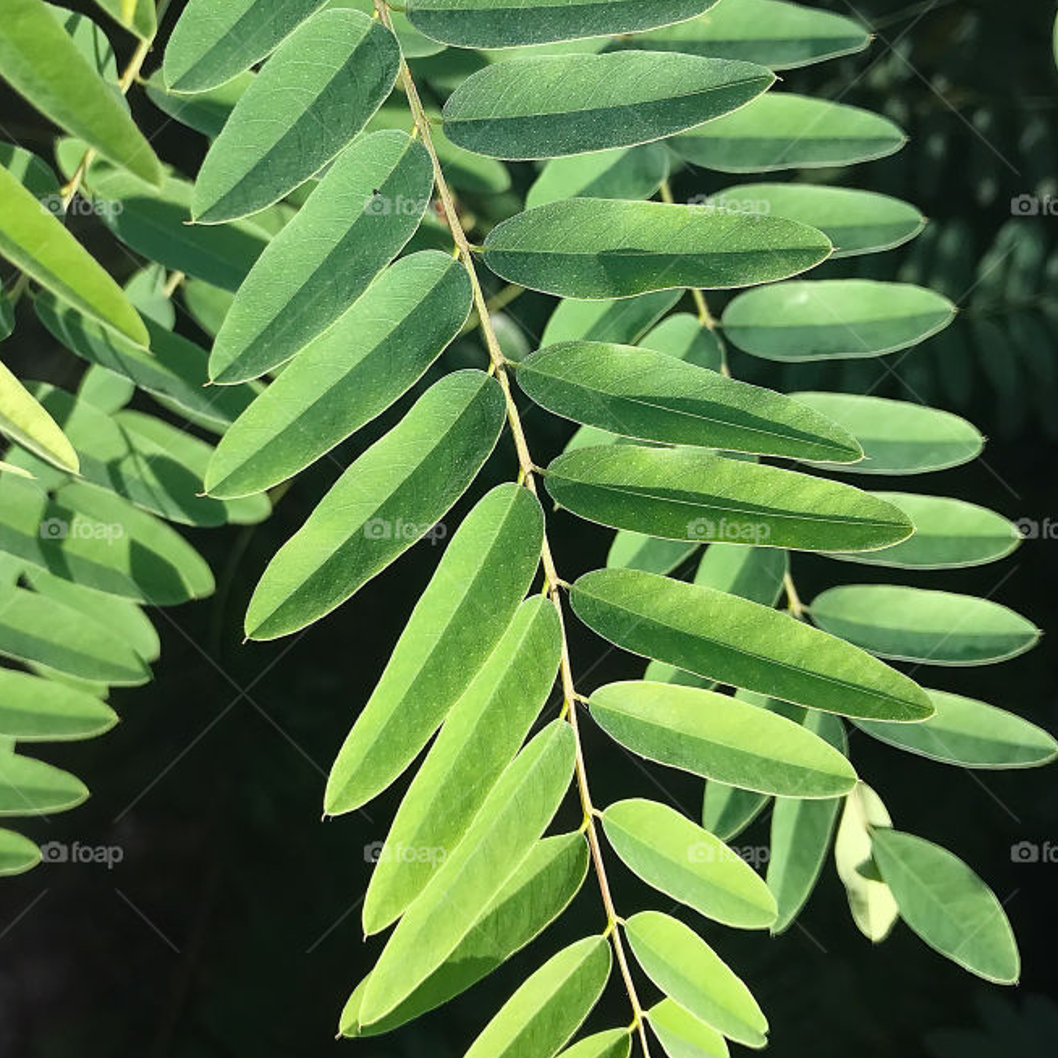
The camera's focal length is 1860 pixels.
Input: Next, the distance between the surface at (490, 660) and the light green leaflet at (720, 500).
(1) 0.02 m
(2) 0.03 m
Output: 2
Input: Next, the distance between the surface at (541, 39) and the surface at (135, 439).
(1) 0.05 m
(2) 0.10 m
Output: 2
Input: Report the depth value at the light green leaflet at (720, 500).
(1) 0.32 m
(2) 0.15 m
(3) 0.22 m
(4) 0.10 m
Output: 3
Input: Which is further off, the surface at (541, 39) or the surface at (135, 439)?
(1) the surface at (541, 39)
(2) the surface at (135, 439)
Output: 2
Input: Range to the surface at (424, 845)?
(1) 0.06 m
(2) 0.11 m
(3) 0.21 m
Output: 3
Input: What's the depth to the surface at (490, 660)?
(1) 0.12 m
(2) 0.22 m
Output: 2
